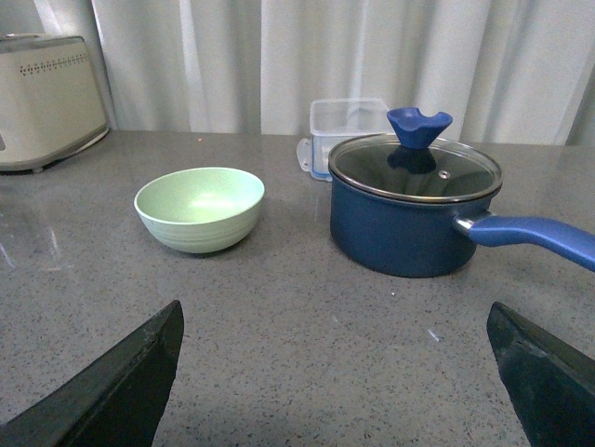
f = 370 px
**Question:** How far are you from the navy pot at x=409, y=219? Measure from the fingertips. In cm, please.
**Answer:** Roughly 24.0 cm

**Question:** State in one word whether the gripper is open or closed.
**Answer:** Open

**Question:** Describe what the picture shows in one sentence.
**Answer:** A wrist-camera view of a speckled grey countertop holding a pale green bowl, a dark blue lidded pot with a blue handle, a clear plastic container and a cream-coloured appliance, with two dark gripper fingers in the foreground.

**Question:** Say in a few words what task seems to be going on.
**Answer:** Handling kitchenware on a countertop

